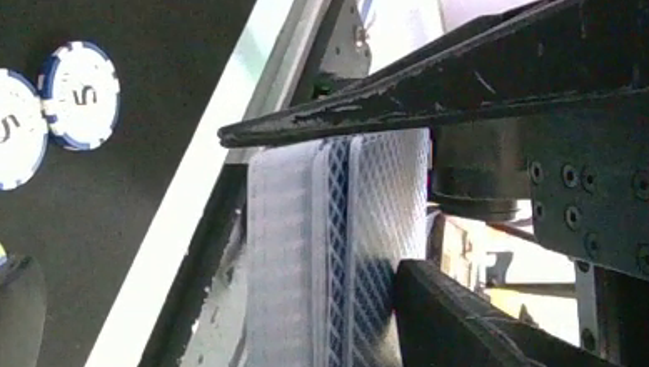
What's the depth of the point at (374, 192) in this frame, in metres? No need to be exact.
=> 0.13 metres
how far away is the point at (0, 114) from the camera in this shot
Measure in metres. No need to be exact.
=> 0.22 metres
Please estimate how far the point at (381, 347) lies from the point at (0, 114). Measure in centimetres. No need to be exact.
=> 16 centimetres
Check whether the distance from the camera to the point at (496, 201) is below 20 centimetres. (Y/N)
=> N
